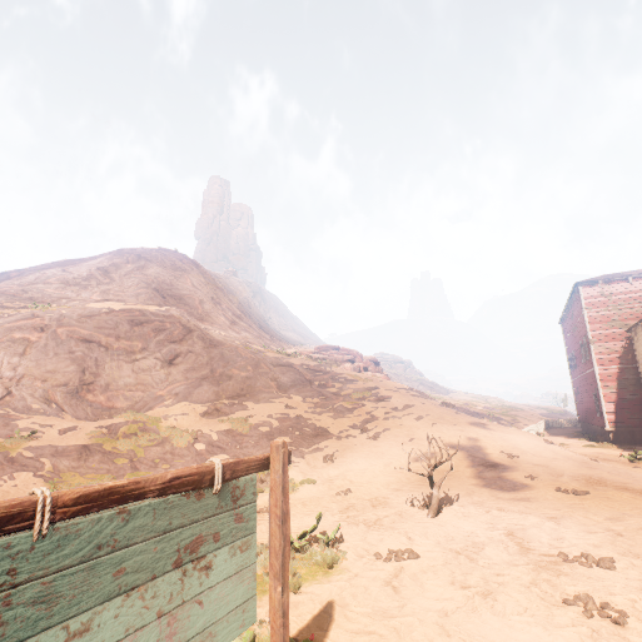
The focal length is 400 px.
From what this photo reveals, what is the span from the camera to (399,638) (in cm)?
469

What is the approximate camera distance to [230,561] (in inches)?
124

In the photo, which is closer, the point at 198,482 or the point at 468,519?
the point at 198,482

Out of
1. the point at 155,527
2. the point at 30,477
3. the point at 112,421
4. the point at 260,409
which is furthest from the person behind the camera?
the point at 260,409

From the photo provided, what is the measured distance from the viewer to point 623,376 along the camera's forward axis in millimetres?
26627

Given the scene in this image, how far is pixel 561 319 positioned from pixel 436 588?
4195 centimetres

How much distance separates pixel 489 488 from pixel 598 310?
862 inches

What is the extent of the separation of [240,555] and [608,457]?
2308cm

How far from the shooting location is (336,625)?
5.06 m

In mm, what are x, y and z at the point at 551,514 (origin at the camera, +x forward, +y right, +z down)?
(9647, 5505, 4642)

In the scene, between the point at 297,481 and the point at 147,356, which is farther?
the point at 147,356

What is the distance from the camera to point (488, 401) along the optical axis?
67.2m

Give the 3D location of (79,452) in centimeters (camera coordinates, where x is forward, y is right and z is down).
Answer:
(1541, -918, 500)

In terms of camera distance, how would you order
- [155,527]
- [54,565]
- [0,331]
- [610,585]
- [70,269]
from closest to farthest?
1. [54,565]
2. [155,527]
3. [610,585]
4. [0,331]
5. [70,269]

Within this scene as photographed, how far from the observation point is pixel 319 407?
2279cm

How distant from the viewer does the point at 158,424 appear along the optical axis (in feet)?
60.6

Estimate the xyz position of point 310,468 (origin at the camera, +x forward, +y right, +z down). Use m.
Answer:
(16.32, -0.41, 5.97)

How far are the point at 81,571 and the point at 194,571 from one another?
89 cm

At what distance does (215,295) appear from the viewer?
150 feet

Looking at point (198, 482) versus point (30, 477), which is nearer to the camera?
point (198, 482)

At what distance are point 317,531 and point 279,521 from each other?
6172mm

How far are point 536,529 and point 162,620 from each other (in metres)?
8.55

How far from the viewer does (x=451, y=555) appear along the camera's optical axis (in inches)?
288
